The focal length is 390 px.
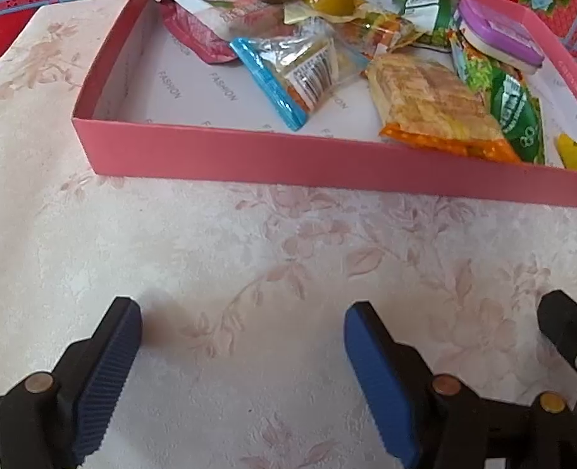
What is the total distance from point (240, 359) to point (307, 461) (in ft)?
0.133

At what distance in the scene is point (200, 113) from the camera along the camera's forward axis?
167 millimetres

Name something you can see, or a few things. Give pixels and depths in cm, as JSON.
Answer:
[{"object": "orange cracker packet", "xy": [438, 106], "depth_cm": 13.2}]

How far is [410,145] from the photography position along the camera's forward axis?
12.6 centimetres

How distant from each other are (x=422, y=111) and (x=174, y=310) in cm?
11.1

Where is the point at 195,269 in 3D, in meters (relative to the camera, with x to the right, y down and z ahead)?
(-0.032, 0.012, 0.133)

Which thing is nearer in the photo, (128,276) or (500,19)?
(128,276)

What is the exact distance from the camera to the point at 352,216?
0.150 metres

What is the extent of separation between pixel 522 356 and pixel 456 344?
0.033 m

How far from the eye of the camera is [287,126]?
16.8 centimetres

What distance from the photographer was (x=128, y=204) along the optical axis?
5.56 inches

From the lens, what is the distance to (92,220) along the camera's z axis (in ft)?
0.446

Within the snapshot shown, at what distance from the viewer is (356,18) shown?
0.177 metres

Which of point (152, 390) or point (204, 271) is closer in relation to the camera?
point (152, 390)

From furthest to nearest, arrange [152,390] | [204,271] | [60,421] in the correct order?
[204,271] > [152,390] > [60,421]

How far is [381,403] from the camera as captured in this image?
3.47 inches

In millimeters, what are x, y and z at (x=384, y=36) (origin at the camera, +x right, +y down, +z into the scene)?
(54, -104, 184)

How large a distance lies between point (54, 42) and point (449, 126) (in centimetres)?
22.5
